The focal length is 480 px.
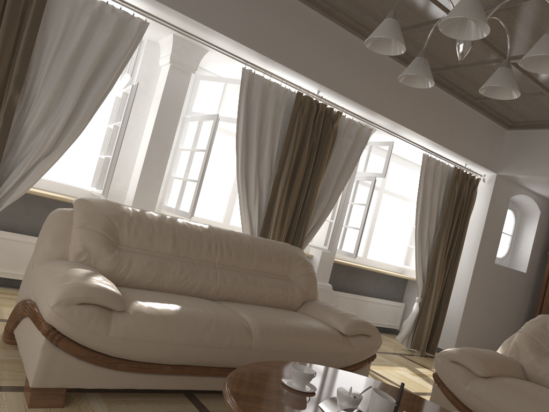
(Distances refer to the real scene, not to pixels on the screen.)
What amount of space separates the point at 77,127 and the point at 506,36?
10.8 ft

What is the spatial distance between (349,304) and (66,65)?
4.08 meters

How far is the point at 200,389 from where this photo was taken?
97.5 inches

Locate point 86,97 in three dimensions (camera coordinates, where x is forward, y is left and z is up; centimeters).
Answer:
(331, 131, 75)

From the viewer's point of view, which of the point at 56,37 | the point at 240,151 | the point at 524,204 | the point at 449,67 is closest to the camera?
the point at 56,37

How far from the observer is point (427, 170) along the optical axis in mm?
5380

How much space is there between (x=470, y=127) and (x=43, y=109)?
4389 mm

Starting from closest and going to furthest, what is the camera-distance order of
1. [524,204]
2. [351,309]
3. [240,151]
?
1. [240,151]
2. [351,309]
3. [524,204]

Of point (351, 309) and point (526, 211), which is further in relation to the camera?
point (526, 211)

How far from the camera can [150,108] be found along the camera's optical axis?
4082 millimetres

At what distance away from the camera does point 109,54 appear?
337cm

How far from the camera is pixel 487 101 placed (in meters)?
5.12

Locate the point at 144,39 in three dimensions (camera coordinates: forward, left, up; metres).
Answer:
(4.21, 1.15, 1.47)

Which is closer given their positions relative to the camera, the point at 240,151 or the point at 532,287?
the point at 240,151

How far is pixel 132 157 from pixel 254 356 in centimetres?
235

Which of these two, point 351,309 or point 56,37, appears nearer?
point 56,37

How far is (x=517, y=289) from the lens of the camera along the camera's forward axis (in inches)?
251

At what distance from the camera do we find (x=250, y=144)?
4066mm

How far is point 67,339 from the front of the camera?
2.06 m

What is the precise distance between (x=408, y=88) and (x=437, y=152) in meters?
1.06

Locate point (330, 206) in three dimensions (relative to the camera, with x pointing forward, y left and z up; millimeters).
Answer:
(4605, -543, -3)

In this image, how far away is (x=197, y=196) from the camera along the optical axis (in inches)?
157

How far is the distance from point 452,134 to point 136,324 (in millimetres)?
4213
